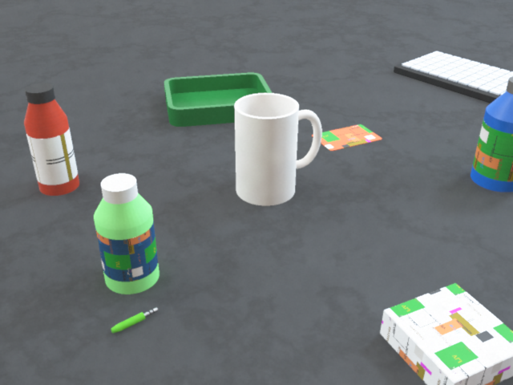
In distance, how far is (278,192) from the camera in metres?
0.647

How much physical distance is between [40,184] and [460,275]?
1.569 ft

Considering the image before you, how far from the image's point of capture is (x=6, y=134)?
2.655ft

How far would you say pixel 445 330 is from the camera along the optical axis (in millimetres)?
447

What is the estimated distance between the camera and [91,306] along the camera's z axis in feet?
1.672

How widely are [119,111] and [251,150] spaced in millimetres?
341

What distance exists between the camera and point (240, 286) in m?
0.533

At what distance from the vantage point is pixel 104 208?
1.604 ft

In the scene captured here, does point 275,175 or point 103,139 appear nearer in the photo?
point 275,175

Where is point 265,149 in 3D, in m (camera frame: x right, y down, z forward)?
(0.010, -0.047, 0.614)

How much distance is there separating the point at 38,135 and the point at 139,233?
21.7 cm

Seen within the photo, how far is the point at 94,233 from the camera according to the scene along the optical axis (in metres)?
0.606

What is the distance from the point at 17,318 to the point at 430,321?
13.96 inches

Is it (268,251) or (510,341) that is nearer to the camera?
(510,341)

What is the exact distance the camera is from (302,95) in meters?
0.939

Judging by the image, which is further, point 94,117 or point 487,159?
point 94,117

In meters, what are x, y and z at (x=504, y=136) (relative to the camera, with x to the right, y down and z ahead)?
(0.284, -0.064, 0.645)
